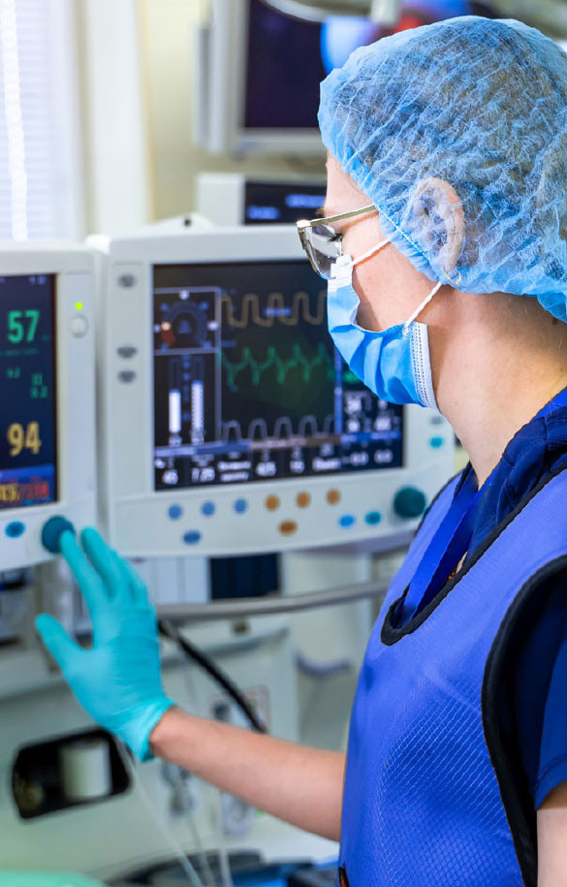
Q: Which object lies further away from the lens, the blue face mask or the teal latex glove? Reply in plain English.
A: The teal latex glove lies farther out.
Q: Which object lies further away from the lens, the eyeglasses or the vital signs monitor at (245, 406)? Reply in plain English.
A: The vital signs monitor lies farther out.
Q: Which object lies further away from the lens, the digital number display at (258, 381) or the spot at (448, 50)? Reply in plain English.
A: The digital number display at (258, 381) lies farther out.
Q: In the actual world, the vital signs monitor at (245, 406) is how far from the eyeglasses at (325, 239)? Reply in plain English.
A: I'd say 35.1 cm.
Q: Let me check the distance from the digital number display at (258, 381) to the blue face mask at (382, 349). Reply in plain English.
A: Roughly 34.7 cm.
